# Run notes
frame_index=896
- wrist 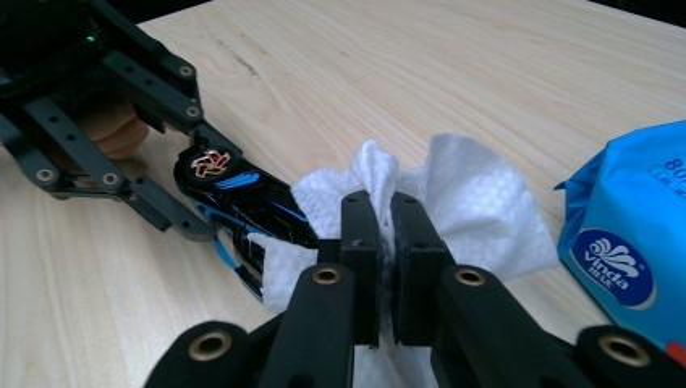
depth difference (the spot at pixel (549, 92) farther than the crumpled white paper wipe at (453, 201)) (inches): 6
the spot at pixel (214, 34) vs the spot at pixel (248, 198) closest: spot at pixel (248, 198)
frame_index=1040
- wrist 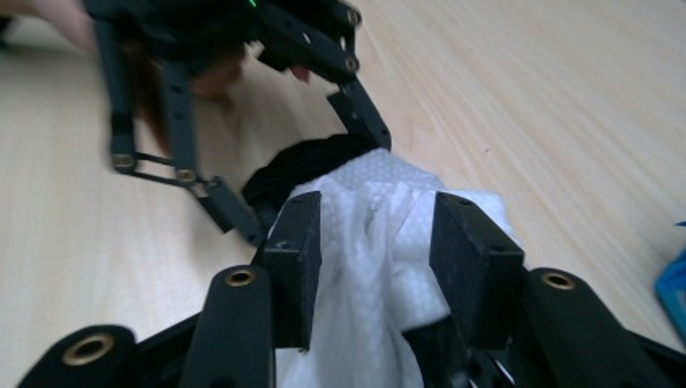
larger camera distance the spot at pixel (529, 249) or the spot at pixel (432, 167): spot at pixel (432, 167)
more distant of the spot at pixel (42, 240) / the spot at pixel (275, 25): spot at pixel (42, 240)
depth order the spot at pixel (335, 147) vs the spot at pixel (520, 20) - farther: spot at pixel (520, 20)
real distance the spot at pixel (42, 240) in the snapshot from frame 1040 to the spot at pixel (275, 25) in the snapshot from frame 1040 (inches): 6
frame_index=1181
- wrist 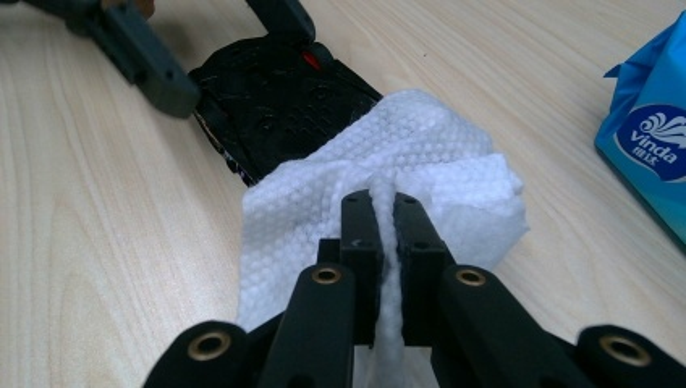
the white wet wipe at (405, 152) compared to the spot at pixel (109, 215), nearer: white wet wipe at (405, 152)
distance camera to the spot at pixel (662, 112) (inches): 5
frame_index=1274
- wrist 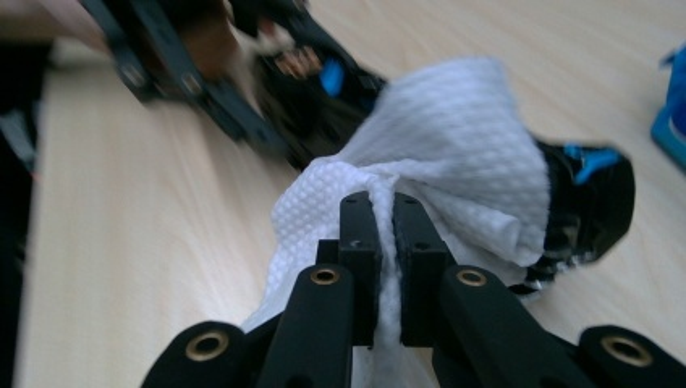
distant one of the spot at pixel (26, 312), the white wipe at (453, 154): spot at pixel (26, 312)
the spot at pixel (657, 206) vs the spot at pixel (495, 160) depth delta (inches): 3
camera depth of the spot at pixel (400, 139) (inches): 4
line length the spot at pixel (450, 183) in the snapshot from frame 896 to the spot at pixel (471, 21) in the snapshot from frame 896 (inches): 12
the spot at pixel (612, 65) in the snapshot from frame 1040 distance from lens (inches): 11
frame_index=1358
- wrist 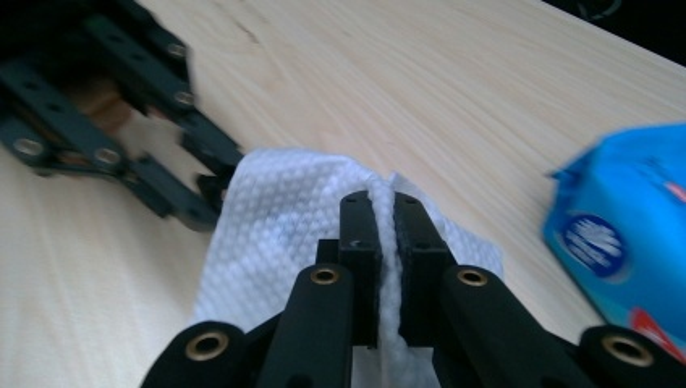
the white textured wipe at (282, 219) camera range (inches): 5
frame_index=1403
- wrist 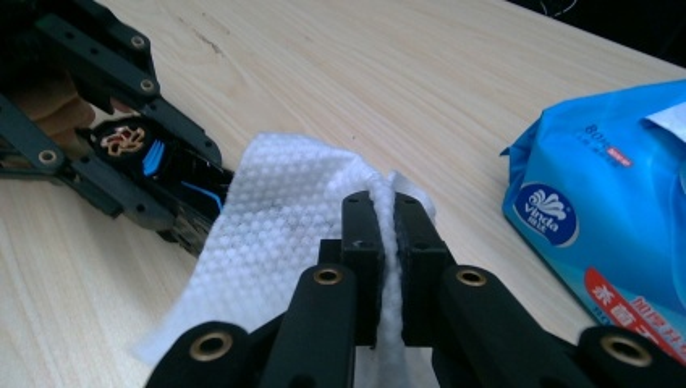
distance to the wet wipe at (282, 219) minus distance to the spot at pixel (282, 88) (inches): -6
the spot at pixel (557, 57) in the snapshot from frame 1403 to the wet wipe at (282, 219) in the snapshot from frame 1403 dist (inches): 14
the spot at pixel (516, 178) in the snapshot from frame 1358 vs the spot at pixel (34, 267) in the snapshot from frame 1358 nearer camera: spot at pixel (34, 267) in the snapshot from frame 1358
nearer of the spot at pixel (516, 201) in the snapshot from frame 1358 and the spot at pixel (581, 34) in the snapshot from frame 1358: spot at pixel (516, 201) in the snapshot from frame 1358
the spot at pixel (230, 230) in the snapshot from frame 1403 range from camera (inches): 5
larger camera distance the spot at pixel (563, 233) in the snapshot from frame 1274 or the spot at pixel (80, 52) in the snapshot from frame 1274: spot at pixel (80, 52) in the snapshot from frame 1274
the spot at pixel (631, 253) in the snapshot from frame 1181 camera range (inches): 6
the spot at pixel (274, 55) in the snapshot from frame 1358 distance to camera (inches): 12
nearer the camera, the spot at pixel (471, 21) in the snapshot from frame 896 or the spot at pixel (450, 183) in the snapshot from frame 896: spot at pixel (450, 183) in the snapshot from frame 896
